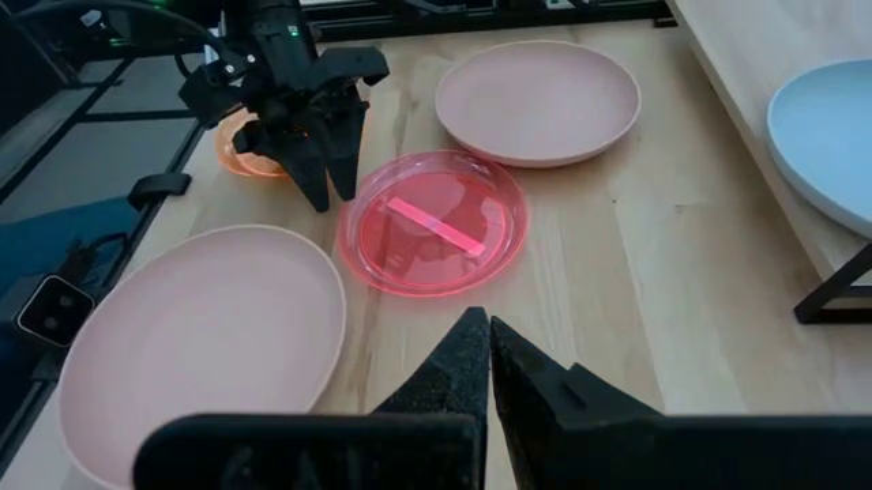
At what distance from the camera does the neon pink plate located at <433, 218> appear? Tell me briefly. 0.373 meters from the camera.
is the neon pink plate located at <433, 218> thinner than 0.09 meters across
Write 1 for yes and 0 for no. 0
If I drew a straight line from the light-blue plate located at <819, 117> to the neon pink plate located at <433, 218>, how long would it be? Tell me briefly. About 0.291 meters apart.
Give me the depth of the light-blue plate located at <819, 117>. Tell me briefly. Depth: 0.314 meters.
